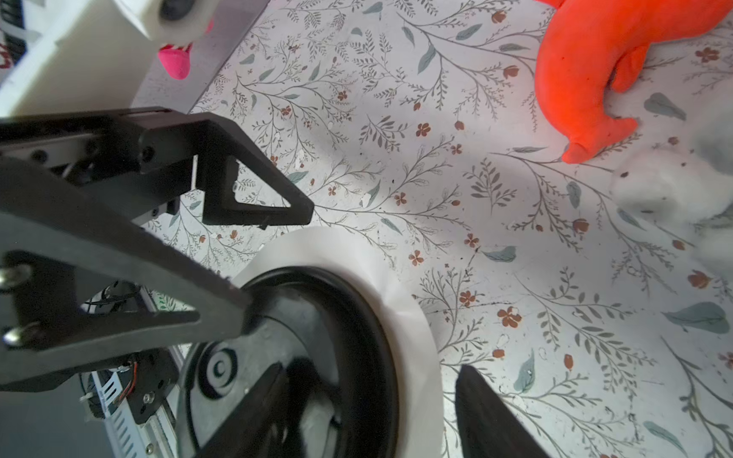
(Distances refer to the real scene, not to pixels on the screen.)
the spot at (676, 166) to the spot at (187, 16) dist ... 11.5 inches
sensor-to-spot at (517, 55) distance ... 11.7 inches
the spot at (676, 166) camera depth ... 7.3 inches
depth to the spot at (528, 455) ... 2.4 inches
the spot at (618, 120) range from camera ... 9.1 inches
